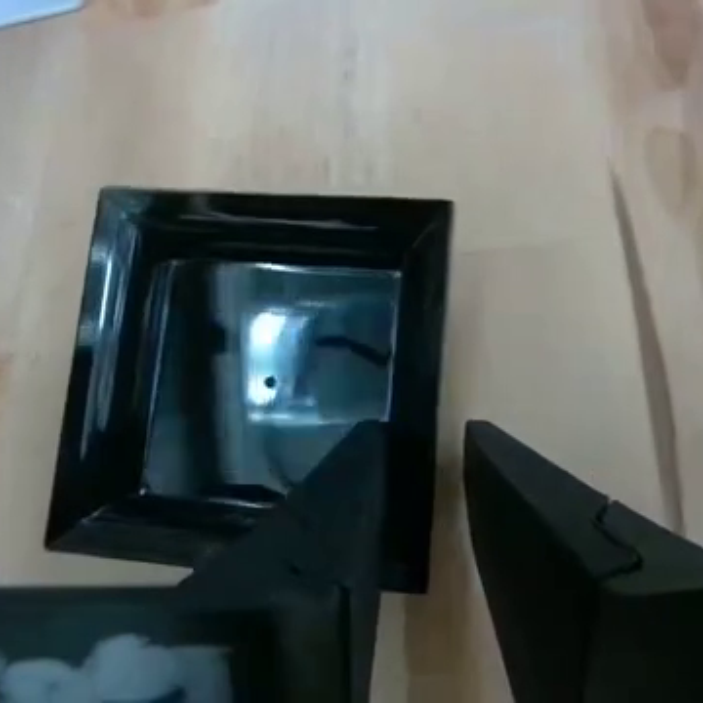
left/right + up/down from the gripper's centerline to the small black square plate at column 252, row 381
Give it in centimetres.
left 3.3 centimetres, then up 0.9 centimetres
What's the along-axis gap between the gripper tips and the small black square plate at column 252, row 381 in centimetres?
~1.0 centimetres
